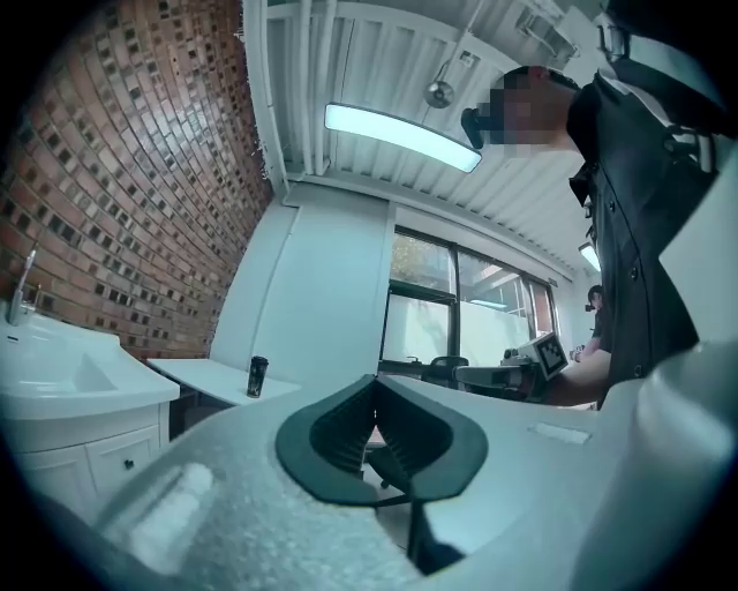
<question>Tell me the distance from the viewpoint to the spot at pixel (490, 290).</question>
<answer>The spot at pixel (490, 290) sits 2.27 m from the camera.</answer>
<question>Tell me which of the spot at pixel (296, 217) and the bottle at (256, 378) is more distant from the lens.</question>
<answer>Seen from the camera, of the spot at pixel (296, 217) and the bottle at (256, 378) the further one is the spot at pixel (296, 217).</answer>
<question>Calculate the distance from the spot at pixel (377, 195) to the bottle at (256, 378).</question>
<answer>The Euclidean distance from the spot at pixel (377, 195) to the bottle at (256, 378) measures 1.98 m.</answer>
